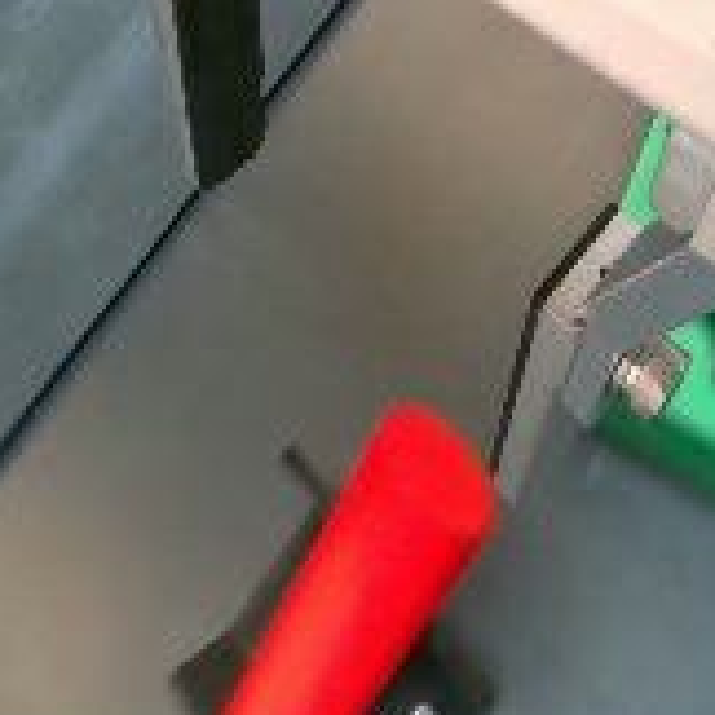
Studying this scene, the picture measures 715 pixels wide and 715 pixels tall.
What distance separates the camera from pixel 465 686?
31.7cm

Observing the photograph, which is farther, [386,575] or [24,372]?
[24,372]

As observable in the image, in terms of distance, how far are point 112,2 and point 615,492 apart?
0.35 metres

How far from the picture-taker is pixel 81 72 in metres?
0.41

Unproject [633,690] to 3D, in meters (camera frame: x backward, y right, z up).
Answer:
(-0.323, 0.131, -0.119)

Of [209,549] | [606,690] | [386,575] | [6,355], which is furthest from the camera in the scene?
[6,355]

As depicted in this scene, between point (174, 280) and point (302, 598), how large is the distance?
0.709 feet

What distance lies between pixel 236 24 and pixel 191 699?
25.6 centimetres

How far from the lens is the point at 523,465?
135 mm

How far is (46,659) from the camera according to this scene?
0.38 m

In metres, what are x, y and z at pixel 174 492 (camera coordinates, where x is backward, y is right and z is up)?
(-0.393, -0.107, -0.059)

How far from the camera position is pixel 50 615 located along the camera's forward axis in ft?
1.27

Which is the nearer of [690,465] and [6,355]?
[690,465]

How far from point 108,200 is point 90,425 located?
0.10 m

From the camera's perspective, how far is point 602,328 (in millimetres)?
115

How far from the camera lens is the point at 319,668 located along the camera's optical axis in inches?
10.37

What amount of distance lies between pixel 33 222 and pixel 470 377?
266mm

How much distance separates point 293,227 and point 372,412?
104 millimetres

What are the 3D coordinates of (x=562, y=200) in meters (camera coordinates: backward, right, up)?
(-0.398, 0.115, 0.066)

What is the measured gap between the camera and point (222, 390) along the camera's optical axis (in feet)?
1.33

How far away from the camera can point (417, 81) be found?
1.437 feet

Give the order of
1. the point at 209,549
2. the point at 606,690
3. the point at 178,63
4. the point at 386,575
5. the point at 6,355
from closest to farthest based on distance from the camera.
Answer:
the point at 178,63
the point at 386,575
the point at 606,690
the point at 209,549
the point at 6,355

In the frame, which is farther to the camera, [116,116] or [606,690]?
[116,116]
